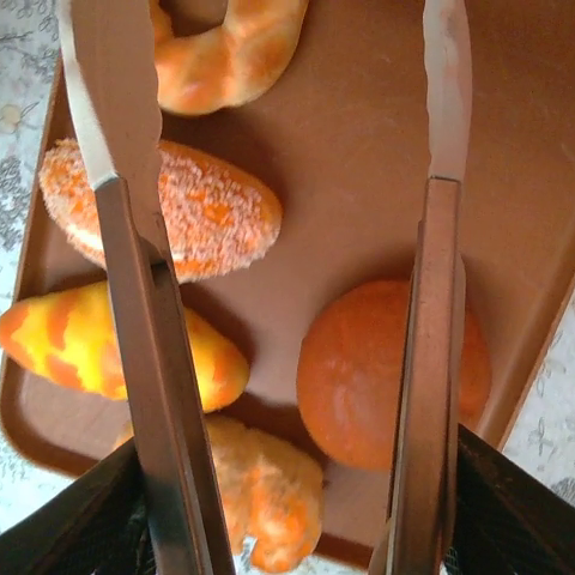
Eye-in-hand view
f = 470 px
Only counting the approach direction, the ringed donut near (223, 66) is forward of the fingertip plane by 6.1 inches.
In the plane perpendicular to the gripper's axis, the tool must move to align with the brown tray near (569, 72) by 5.0 inches right and 2.6 inches up.
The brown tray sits 8.5 inches from the camera.
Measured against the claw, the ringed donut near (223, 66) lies left.
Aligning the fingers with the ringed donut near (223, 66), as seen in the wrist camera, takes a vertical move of 2.7 inches up.
